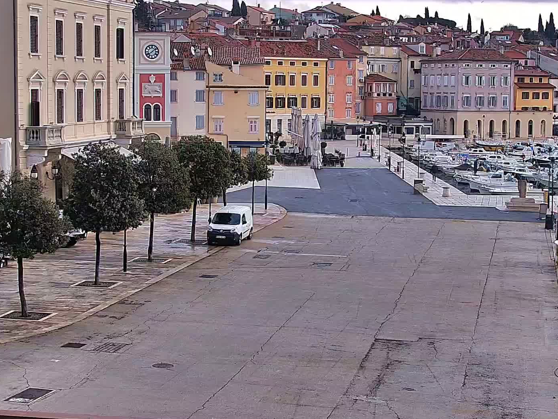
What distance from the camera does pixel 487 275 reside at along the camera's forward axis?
28985 mm

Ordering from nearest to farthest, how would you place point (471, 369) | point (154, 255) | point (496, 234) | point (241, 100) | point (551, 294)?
1. point (471, 369)
2. point (551, 294)
3. point (154, 255)
4. point (496, 234)
5. point (241, 100)

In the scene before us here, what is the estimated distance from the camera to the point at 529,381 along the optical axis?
684 inches

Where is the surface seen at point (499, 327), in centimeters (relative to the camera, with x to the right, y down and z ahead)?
(492, 264, 2182)

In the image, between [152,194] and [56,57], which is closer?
[152,194]

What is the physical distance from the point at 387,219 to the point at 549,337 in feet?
71.6

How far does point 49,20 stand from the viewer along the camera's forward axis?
112 ft

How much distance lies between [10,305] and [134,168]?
5468 millimetres

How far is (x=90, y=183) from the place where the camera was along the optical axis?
84.8 ft

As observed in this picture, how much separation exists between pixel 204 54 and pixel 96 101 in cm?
3465

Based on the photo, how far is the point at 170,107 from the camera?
191 feet

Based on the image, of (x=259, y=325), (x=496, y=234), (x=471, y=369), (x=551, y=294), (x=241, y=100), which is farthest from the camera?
(x=241, y=100)

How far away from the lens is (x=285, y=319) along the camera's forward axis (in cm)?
2243

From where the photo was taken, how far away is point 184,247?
33871mm

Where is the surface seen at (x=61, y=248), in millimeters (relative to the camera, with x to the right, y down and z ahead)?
(-7086, 1279, 32457)

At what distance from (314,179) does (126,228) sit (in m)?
35.0

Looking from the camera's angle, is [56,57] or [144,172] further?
[56,57]

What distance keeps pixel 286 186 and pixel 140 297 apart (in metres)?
30.8

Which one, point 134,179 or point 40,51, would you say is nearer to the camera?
point 134,179

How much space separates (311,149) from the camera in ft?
227

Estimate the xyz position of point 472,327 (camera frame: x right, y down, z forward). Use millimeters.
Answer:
(4317, 2627, 21864)

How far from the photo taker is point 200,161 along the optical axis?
34.4 m

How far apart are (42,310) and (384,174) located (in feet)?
145
